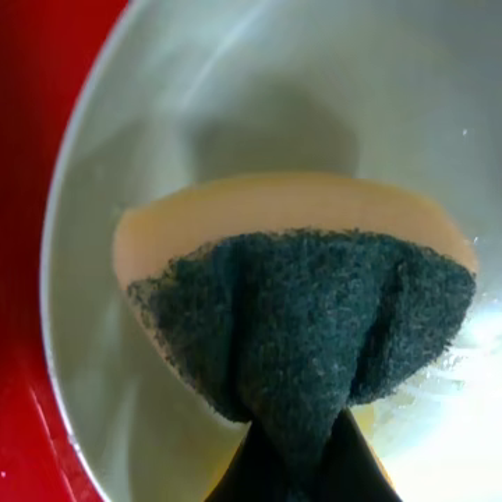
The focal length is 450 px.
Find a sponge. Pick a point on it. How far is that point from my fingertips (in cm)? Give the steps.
Where the fingertips would meet: pixel (303, 412), depth ≈ 9.5 cm
Sponge: pixel (296, 274), depth ≈ 6.9 cm
Forward = object depth - fingertip depth = 6.9 - 9.5 = -2.6 cm
Right of the fingertips ≈ -0.1 cm
Down from the fingertips ≈ -3.0 cm
Distance = √(forward² + right² + down²) = √((-2.6)² + (-0.1)² + (-3.0)²) = 4.0 cm
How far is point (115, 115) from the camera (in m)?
0.077
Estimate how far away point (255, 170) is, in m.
0.088
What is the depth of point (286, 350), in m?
0.070
